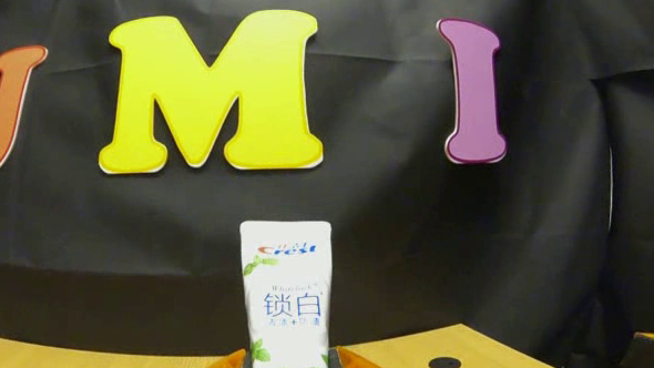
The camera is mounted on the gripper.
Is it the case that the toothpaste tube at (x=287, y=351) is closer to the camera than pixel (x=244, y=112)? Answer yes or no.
Yes.
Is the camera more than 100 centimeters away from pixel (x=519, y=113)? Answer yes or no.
No.
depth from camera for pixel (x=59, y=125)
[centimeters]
41.6 centimeters.
